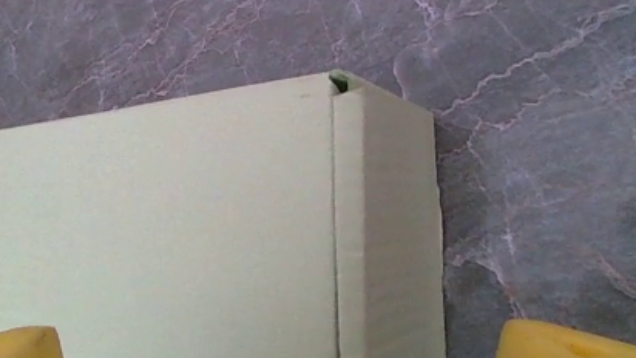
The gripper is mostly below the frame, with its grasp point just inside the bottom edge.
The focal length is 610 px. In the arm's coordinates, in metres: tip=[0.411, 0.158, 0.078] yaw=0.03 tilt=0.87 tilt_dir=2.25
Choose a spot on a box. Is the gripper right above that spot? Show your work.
Box: at (226, 250)
Spot straight below the gripper: (330, 337)
Gap right in the picture ≈ -0.024 m
Gap up in the picture ≈ 0.016 m
Picture right, in the arm's axes = (cos(yaw), sin(yaw)) = (cos(0.03), sin(0.03)) = (1.000, 0.030)
Picture up, in the arm's axes = (-sin(yaw), cos(yaw)) = (-0.030, 1.000)
Move = gap right * picture right + gap up * picture up = -0.024 * (1.000, 0.030) + 0.016 * (-0.030, 1.000) = (-0.024, 0.015) m
Goal = tip + move = (0.411, 0.158) + (-0.024, 0.015) = (0.387, 0.173) m
Distance to move = sqrt((-0.024)^2 + 0.015^2) = 0.028 m
Lined up (within 0.02 m)? 0.028 >= 0.02, so no
